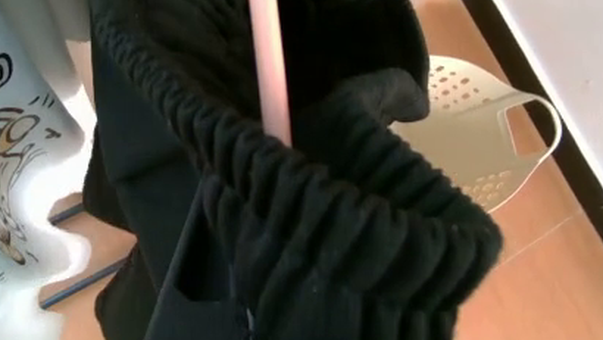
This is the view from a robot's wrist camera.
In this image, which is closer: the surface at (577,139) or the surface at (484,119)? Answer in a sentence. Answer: When the surface at (577,139) and the surface at (484,119) are compared by distance to the camera, the closer is the surface at (484,119).
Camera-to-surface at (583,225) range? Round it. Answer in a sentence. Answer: The distance from the camera to the surface at (583,225) comes out to 156 cm.
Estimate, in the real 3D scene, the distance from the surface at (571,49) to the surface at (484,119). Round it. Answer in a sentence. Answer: From the surface at (571,49) to the surface at (484,119) it is 36 cm.
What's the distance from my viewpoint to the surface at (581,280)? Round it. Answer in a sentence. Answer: The distance between the lens and the surface at (581,280) is 152 cm.
